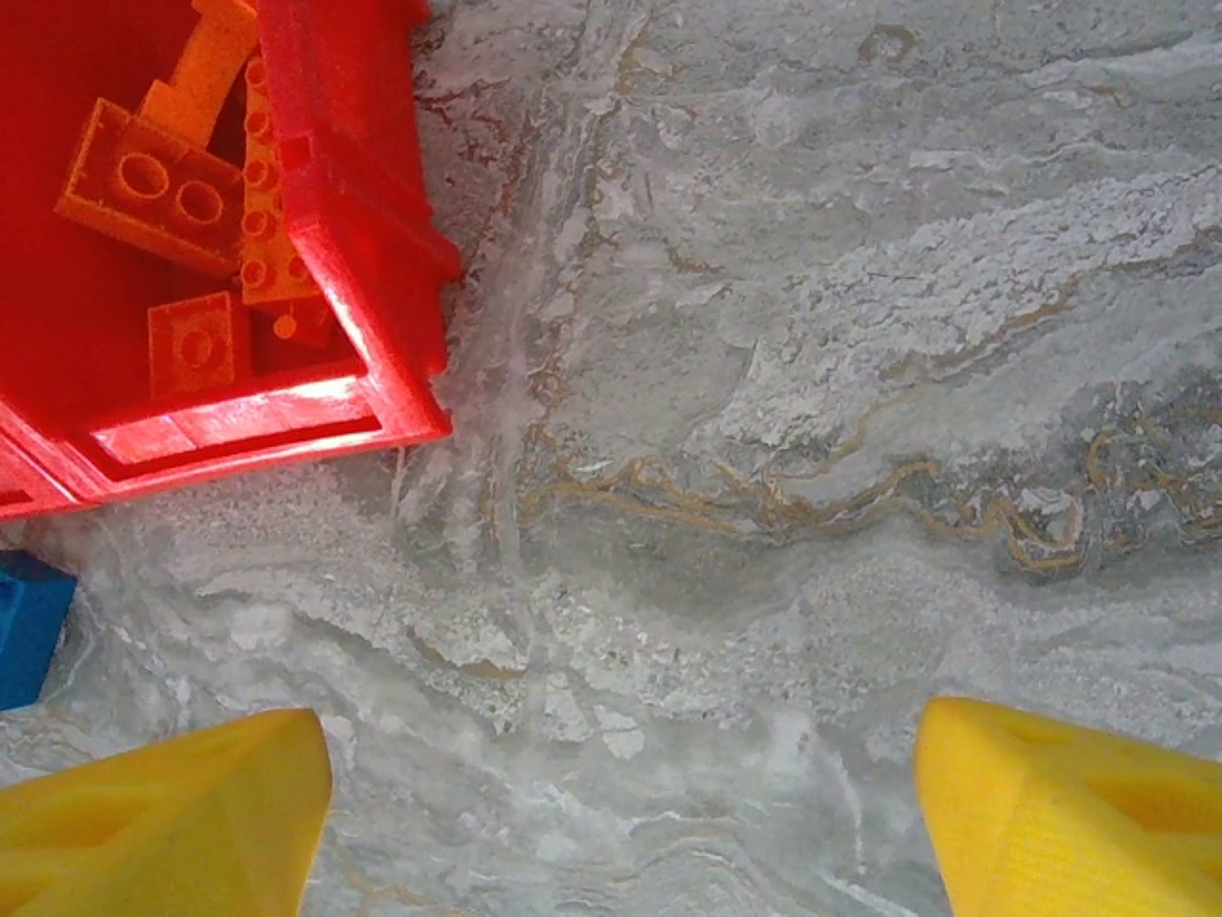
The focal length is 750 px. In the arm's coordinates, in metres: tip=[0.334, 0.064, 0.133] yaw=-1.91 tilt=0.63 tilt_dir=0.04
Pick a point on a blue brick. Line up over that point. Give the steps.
Blue brick: at (35, 593)
Spot straight below the gripper: (731, 643)
Error right in the image: about -0.234 m
Error up in the image: about 0.016 m
Image right, in the arm's axes = (cos(yaw), sin(yaw)) = (cos(-1.91), sin(-1.91)) = (-0.333, -0.943)
Image up, in the arm's axes = (-sin(yaw), cos(yaw)) = (0.943, -0.333)
Move = error right * image right + error up * image up = -0.234 * (-0.333, -0.943) + 0.016 * (0.943, -0.333) = (0.093, 0.215) m
Target = tip + move = (0.334, 0.064) + (0.093, 0.215) = (0.427, 0.279) m
Length of the move = sqrt(0.093^2 + 0.215^2) = 0.234 m
Lined up to begin with (within 0.02 m)? 0.234 >= 0.02, so no
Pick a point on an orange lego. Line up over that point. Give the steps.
Orange lego: at (146, 190)
Spot straight below the gripper: (731, 643)
Error right in the image: about -0.163 m
Error up in the image: about 0.135 m
Image right, in the arm's axes = (cos(yaw), sin(yaw)) = (cos(-1.91), sin(-1.91)) = (-0.333, -0.943)
Image up, in the arm's axes = (-sin(yaw), cos(yaw)) = (0.943, -0.333)
Move = error right * image right + error up * image up = -0.163 * (-0.333, -0.943) + 0.135 * (0.943, -0.333) = (0.182, 0.109) m
Target = tip + move = (0.334, 0.064) + (0.182, 0.109) = (0.516, 0.173) m
Length of the move = sqrt(0.182^2 + 0.109^2) = 0.212 m
Lined up to begin with (within 0.02 m)? 0.212 >= 0.02, so no
